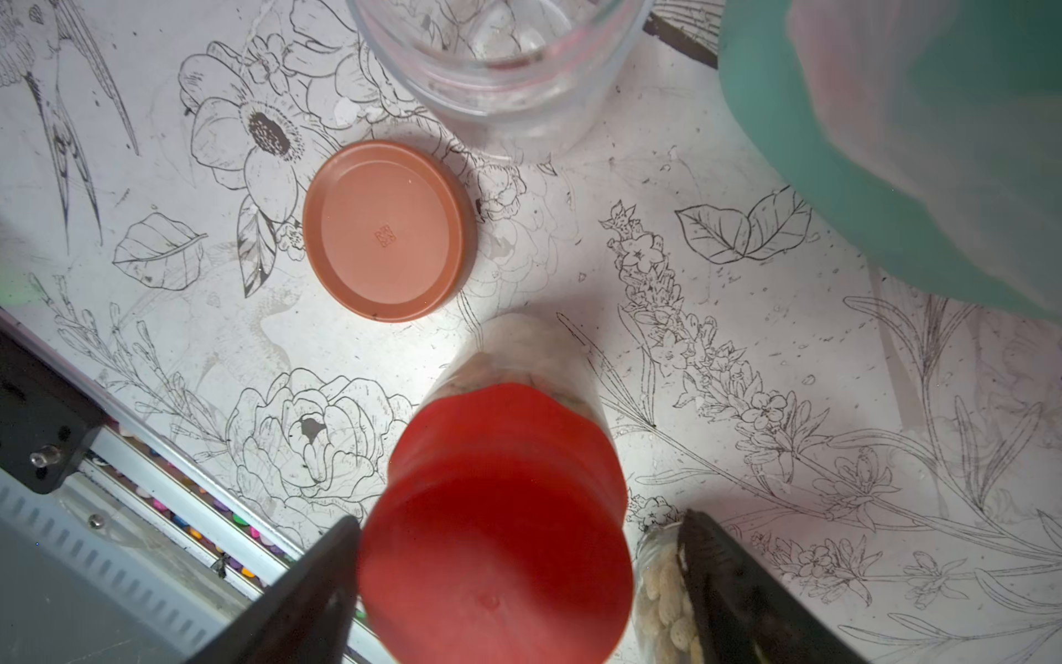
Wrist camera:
Question: Suppose the image is mirrored top-to-bottom; is the brown lid then positioned higher in it than the red-lidded jar?
(1) yes
(2) no
Answer: 2

Question: Moving straight at a fixed speed, which of the red-lidded jar or the brown lid would take the camera fewer seconds to touch?
(1) the brown lid
(2) the red-lidded jar
Answer: 2

Question: To make 'the brown lid is ___ the camera than the red-lidded jar' true, which would you put in the blank, farther from or closer to?
(1) farther from
(2) closer to
Answer: 1

